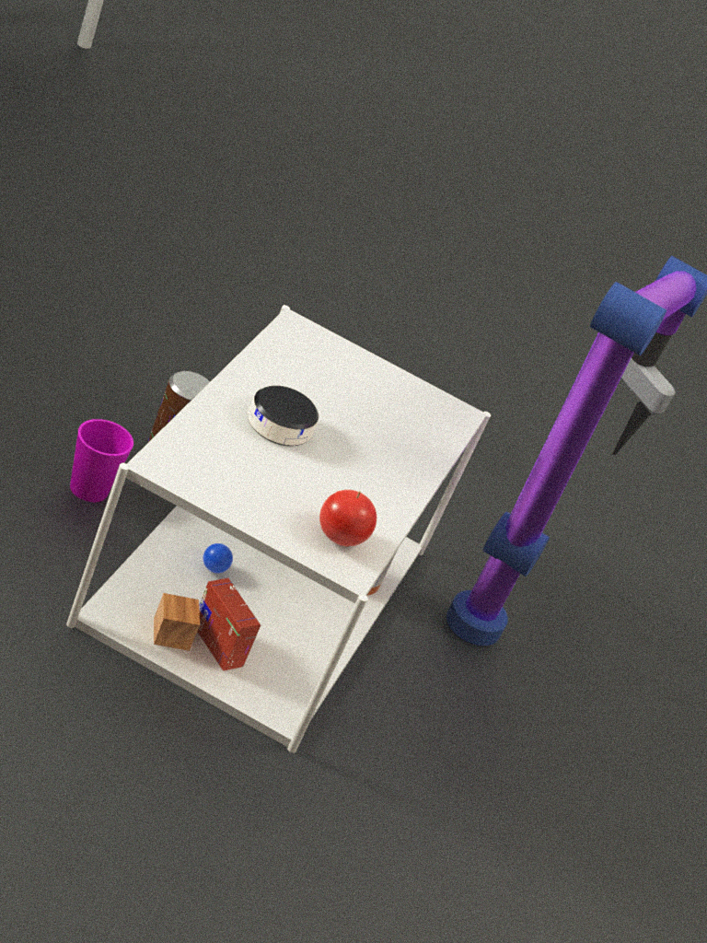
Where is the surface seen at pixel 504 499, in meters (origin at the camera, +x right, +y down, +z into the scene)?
(0.236, 0.044, 2.649)

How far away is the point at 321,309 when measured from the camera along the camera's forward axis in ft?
9.53

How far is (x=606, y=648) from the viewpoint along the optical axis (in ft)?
8.01

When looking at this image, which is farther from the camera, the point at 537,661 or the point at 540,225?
the point at 540,225

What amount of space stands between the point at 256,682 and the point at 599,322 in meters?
0.62

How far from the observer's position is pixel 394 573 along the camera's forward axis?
238.9 cm

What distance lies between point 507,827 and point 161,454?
0.63 meters

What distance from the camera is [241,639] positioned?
2.09 meters

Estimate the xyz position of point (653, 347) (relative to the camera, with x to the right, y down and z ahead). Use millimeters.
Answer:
(429, -177, 2430)

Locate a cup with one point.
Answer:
(98, 458)

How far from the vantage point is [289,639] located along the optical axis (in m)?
2.21

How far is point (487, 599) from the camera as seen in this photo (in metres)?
2.32

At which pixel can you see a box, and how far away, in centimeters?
(226, 624), 209.9 centimeters

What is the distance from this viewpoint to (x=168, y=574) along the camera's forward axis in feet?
7.30

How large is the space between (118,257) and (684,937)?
1.43m

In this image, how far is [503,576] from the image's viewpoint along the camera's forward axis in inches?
90.22

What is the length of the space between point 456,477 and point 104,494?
48.8 centimetres

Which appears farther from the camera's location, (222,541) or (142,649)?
(222,541)

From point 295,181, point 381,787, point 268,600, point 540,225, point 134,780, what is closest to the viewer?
point 134,780
